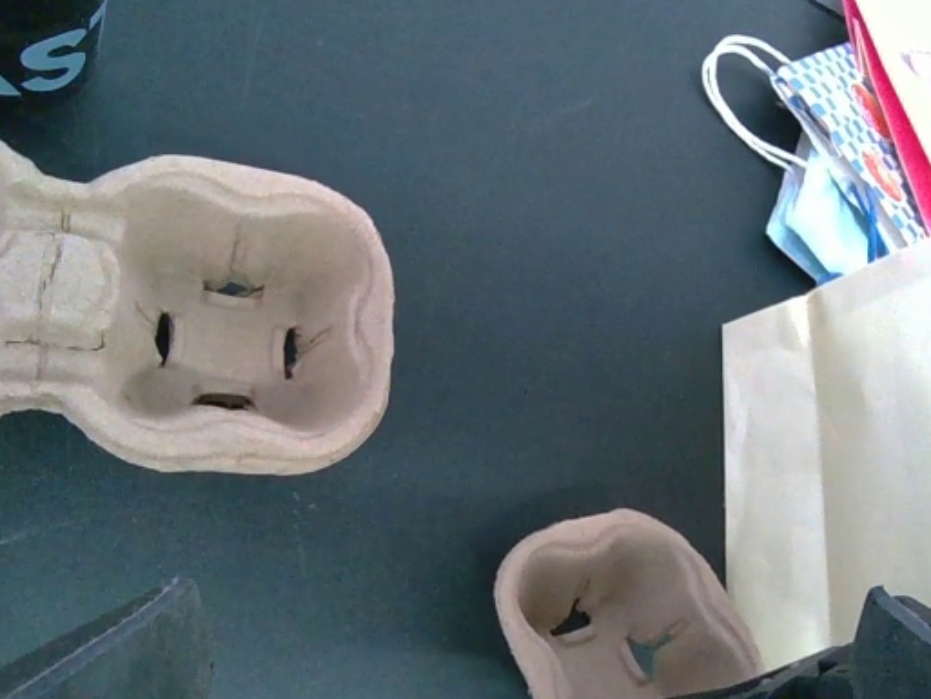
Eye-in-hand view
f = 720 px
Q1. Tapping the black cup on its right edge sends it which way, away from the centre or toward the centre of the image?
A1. away from the centre

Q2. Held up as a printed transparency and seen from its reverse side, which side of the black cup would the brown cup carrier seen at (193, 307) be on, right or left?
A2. left

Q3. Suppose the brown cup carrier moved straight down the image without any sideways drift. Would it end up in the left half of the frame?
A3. yes

